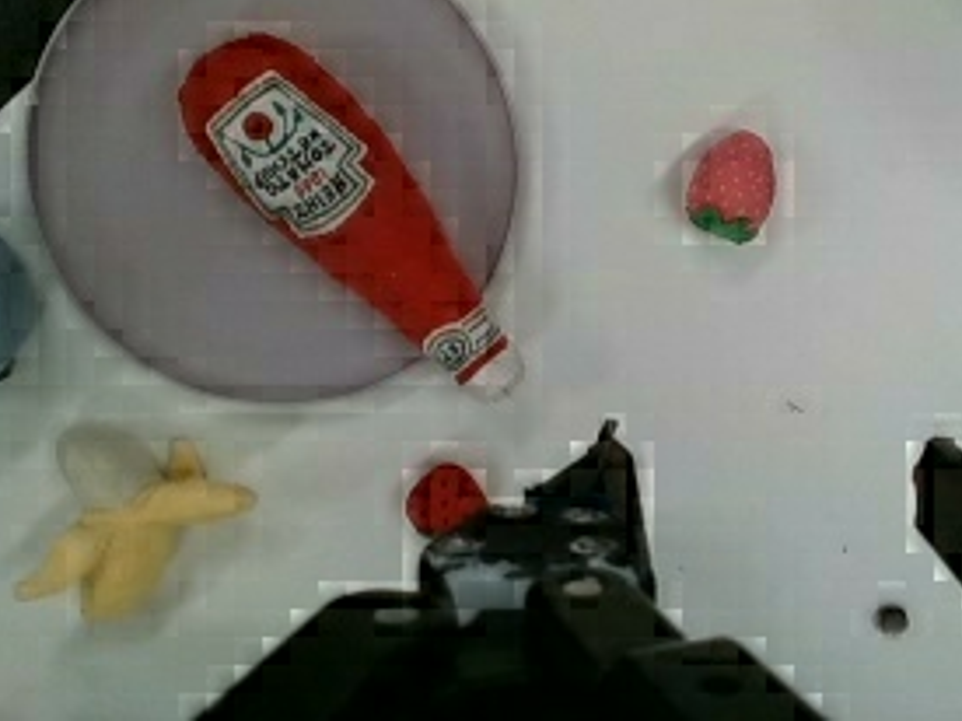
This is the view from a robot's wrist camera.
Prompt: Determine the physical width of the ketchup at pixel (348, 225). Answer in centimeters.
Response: 6.1 centimeters

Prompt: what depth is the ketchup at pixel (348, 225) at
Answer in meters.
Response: 0.490 meters

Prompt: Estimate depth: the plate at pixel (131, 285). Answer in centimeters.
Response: 53.3 centimeters

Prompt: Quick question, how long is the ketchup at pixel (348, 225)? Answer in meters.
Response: 0.191 meters

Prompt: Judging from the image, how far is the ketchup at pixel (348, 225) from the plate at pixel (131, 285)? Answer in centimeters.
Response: 12.6 centimeters

